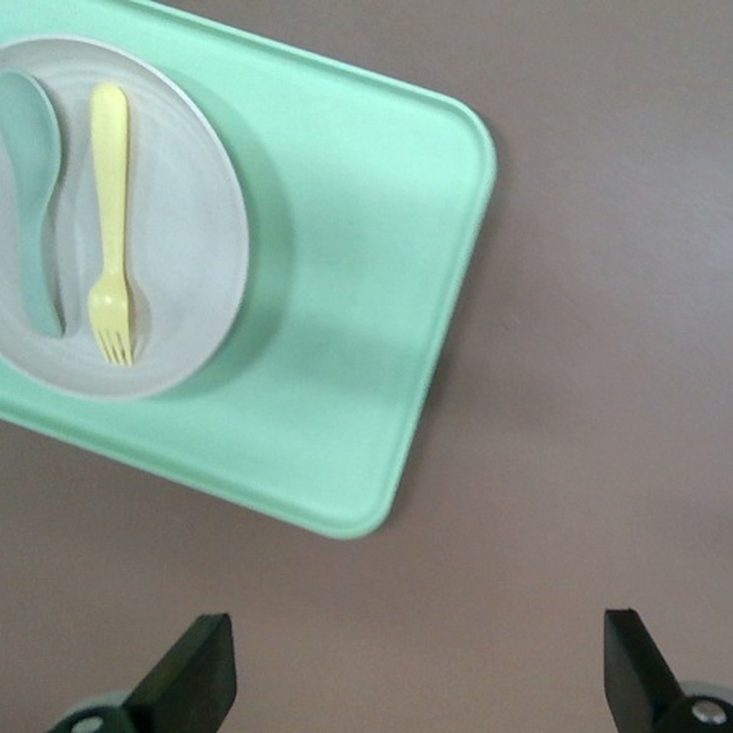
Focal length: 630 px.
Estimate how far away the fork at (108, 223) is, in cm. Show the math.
True span: about 15.8 cm
Edge pixels: (105, 83), (111, 362)
Span in pixels = sqrt((111 - 105)^2 + (362 - 83)^2) = 279 px
Distance = focal length * true span / span in pixels = 630 * 15.8 / 279 = 35.7 cm
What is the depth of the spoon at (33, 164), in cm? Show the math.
True span: about 14.5 cm
Edge pixels: (18, 70), (60, 334)
Span in pixels = sqrt((60 - 18)^2 + (334 - 70)^2) = 267 px
Distance = focal length * true span / span in pixels = 630 * 14.5 / 267 = 34.2 cm
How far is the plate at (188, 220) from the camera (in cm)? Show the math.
True span: about 20.0 cm
Edge pixels: (92, 41), (92, 396)
Span in pixels = 396 - 41 = 355 px
Distance = focal length * true span / span in pixels = 630 * 20.0 / 355 = 35.5 cm
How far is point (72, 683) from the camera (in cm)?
47.5
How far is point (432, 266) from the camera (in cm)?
35.1
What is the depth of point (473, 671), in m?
0.42
